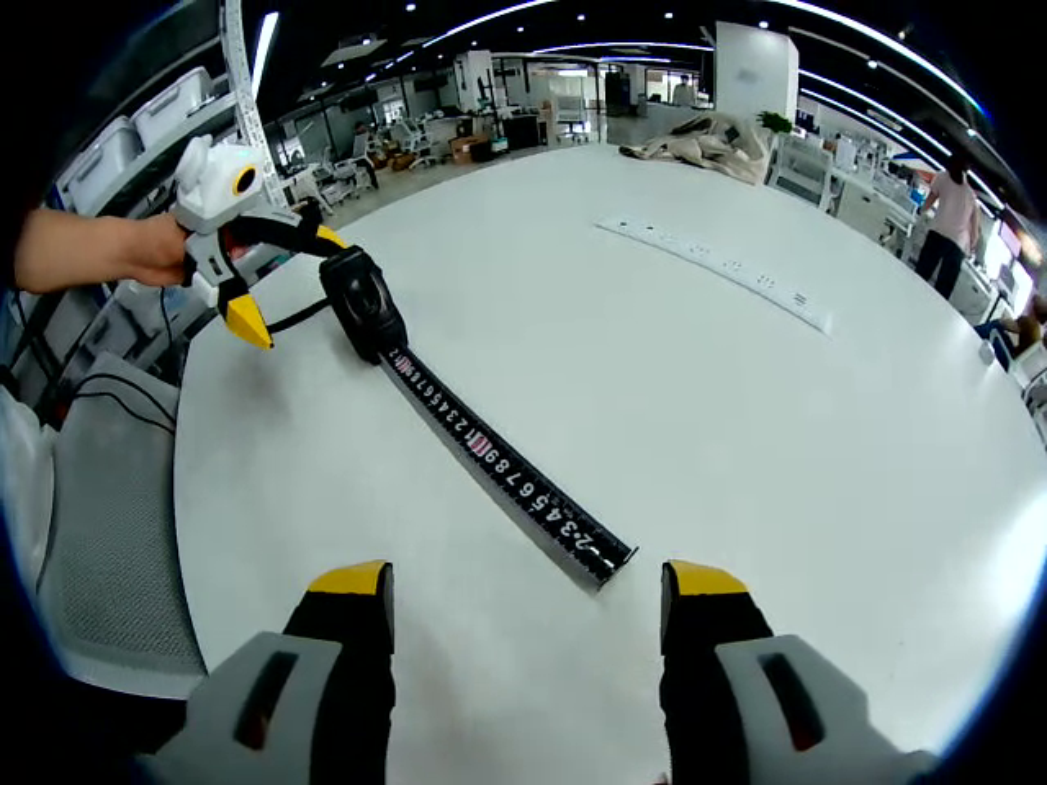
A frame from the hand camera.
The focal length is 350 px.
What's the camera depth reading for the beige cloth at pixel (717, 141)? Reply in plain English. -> The beige cloth at pixel (717, 141) lies at roughly 631 millimetres from the camera.
